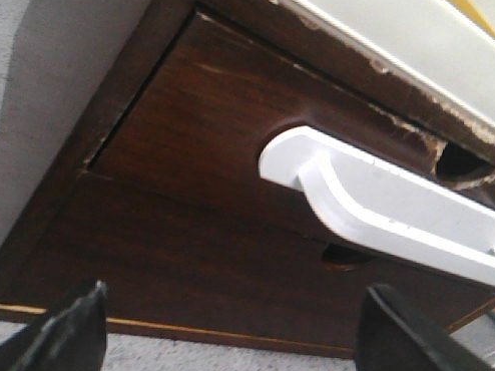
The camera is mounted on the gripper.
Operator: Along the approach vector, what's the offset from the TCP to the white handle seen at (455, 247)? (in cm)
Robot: approximately 11.3cm
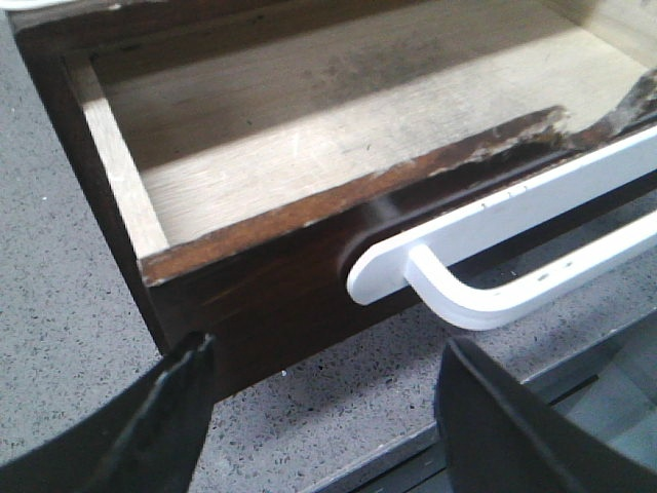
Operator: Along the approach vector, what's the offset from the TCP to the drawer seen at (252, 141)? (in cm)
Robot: approximately 16.7cm
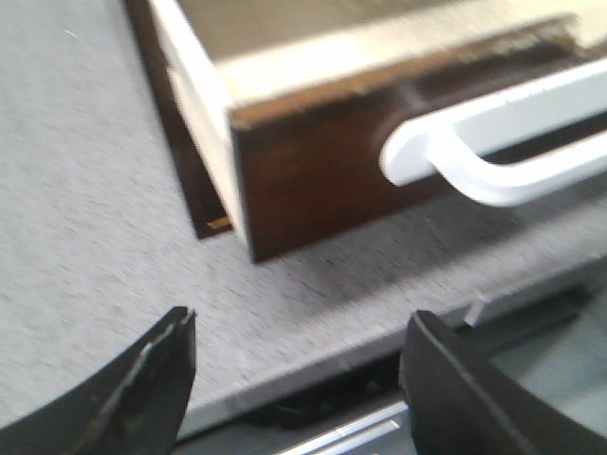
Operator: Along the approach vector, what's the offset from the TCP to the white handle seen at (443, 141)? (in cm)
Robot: approximately 7.3cm
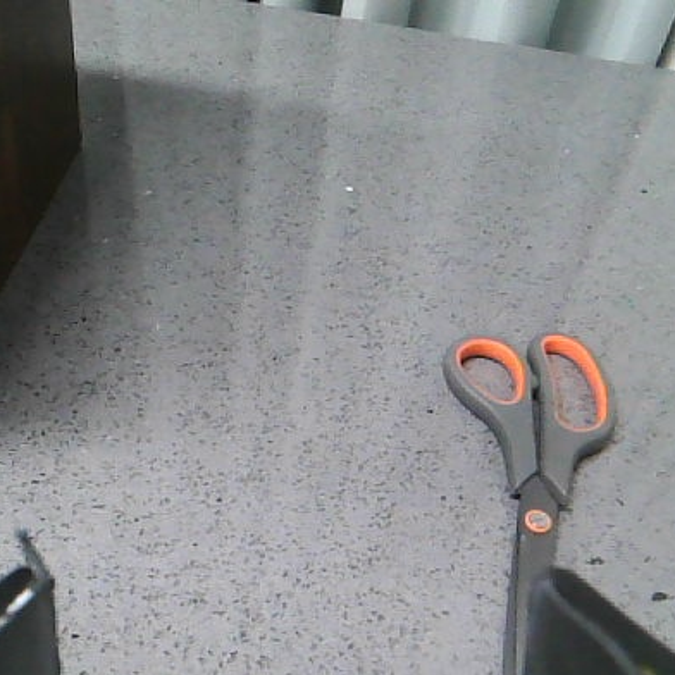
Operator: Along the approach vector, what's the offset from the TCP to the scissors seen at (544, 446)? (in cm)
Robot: approximately 23.6cm
